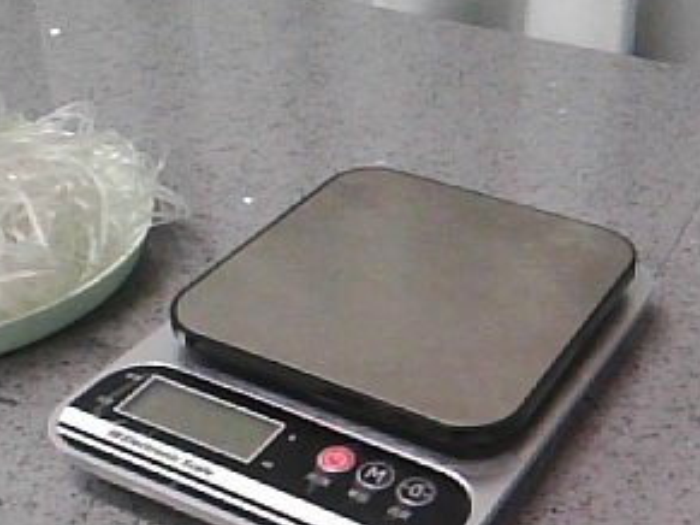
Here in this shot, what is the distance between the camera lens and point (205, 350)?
0.42 metres

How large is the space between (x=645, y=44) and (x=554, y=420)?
16.47 inches

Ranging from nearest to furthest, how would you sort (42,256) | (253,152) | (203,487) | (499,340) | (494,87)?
(203,487), (499,340), (42,256), (253,152), (494,87)

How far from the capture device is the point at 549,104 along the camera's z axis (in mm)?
671

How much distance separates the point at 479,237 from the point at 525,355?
0.257 ft

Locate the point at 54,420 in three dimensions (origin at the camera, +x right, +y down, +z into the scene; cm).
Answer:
(-9.8, 5.2, 39.8)

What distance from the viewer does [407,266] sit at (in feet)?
1.47

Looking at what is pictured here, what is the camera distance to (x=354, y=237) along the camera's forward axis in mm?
467

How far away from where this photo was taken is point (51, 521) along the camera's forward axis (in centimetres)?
38.7

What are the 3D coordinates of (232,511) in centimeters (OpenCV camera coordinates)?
(-3.6, 7.6, 36.0)

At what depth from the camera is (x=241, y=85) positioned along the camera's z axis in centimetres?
68.9

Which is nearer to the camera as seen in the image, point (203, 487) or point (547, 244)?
point (203, 487)

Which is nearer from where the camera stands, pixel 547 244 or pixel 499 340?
pixel 499 340

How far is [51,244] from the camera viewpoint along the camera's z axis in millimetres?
456

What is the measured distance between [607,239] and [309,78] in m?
0.28

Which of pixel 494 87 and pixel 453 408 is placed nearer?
pixel 453 408

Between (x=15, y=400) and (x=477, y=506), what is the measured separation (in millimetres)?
183

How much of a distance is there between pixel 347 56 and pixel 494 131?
0.13 metres

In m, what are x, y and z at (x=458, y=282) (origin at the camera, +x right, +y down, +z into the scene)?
(0.040, 0.008, 0.439)

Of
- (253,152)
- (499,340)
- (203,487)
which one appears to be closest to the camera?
(203,487)

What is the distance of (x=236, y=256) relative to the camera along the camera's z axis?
1.495 ft

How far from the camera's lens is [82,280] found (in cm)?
46.8

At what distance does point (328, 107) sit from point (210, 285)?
24.8 cm
